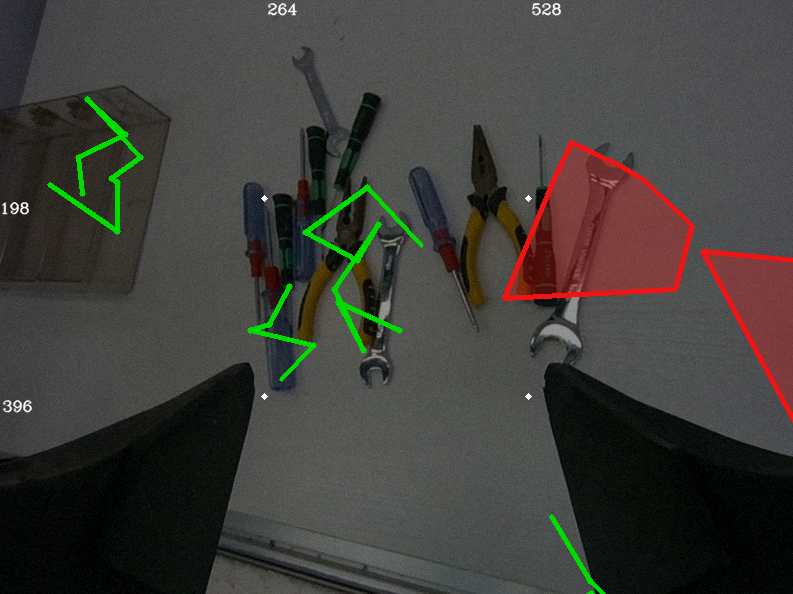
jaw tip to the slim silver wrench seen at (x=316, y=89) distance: 44.4 centimetres.
